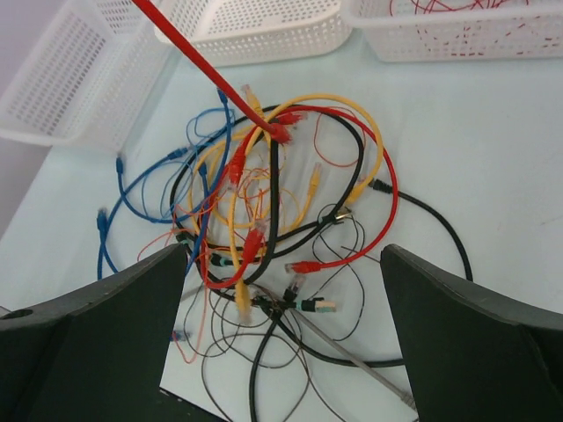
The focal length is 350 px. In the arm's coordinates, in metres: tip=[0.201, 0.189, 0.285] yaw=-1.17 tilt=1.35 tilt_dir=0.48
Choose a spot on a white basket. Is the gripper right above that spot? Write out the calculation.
White basket: pixel (516, 30)
Going straight down, the gripper lands at: (375, 326)
Offset right in the picture ≈ 0.198 m
Offset up in the picture ≈ 0.290 m
Picture right, in the arm's axes = (cos(yaw), sin(yaw)) = (cos(-1.17), sin(-1.17)) = (0.390, -0.921)
Picture up, in the arm's axes = (-sin(yaw), cos(yaw)) = (0.921, 0.390)
Move = offset right × picture right + offset up × picture up = 0.198 × (0.390, -0.921) + 0.290 × (0.921, 0.390) = (0.344, -0.069) m
New position = tip + move = (0.201, 0.189) + (0.344, -0.069) = (0.545, 0.120) m
Length of the move = √(0.344² + (-0.069)²) = 0.351 m
Lined up (within 0.02 m)? 0.351 ≥ 0.02, so no
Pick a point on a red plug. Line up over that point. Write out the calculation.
Red plug: pixel (303, 267)
Going straight down, the gripper lands at: (375, 326)
Offset right in the picture ≈ -0.073 m
Offset up in the picture ≈ 0.069 m
Picture right, in the arm's axes = (cos(yaw), sin(yaw)) = (cos(-1.17), sin(-1.17)) = (0.390, -0.921)
Picture up, in the arm's axes = (-sin(yaw), cos(yaw)) = (0.921, 0.390)
Move = offset right × picture right + offset up × picture up = -0.073 × (0.390, -0.921) + 0.069 × (0.921, 0.390) = (0.035, 0.094) m
New position = tip + move = (0.201, 0.189) + (0.035, 0.094) = (0.236, 0.283) m
Length of the move = √(0.035² + 0.094²) = 0.100 m
Lined up already (within 0.02 m)? 0.100 ≥ 0.02, so no
